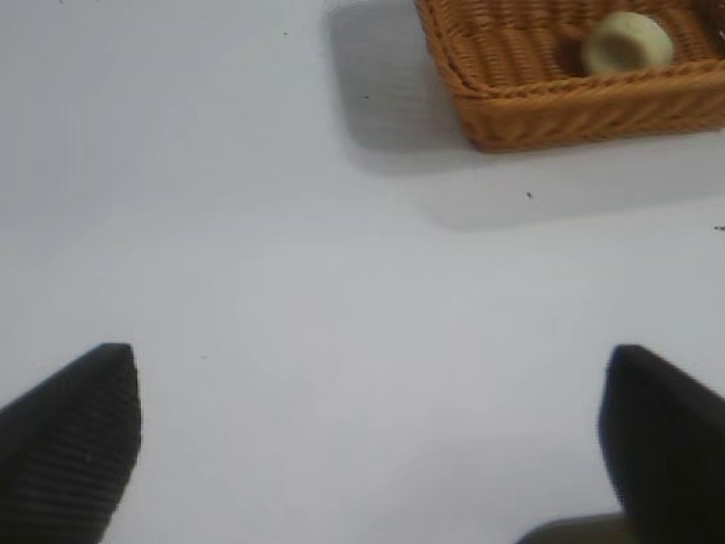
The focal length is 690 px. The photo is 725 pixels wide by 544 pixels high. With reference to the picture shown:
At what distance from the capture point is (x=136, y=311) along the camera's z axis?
1.277ft

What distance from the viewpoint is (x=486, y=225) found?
0.413 m

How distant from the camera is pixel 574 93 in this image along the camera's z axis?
0.366 metres

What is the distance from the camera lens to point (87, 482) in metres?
0.106

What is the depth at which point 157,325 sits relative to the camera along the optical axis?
0.384 meters

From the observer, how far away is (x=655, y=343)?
365 mm

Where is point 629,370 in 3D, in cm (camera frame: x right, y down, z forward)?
(4.3, 1.6, 11.2)

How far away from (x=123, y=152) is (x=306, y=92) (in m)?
0.131

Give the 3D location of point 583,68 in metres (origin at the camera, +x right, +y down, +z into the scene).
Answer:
(0.155, -0.143, 0.476)

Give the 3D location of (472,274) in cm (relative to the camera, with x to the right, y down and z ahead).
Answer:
(6.3, 0.1, 39.3)

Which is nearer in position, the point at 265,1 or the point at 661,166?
the point at 661,166

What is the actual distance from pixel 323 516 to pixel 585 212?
233mm

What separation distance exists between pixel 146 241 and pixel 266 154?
0.095 m

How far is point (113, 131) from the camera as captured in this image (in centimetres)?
46.6

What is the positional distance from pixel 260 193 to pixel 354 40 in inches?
6.34

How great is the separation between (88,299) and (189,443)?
11.0cm

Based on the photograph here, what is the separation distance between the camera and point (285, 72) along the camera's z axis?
495 millimetres

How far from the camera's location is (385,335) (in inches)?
14.71

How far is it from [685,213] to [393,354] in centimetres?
20.3

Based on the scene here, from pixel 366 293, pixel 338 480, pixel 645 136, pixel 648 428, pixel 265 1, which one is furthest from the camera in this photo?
pixel 265 1

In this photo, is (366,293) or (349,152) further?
(349,152)

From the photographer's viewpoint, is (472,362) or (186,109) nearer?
(472,362)

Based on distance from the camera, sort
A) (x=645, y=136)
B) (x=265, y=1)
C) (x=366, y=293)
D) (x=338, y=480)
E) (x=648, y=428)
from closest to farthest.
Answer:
(x=648, y=428), (x=338, y=480), (x=366, y=293), (x=645, y=136), (x=265, y=1)
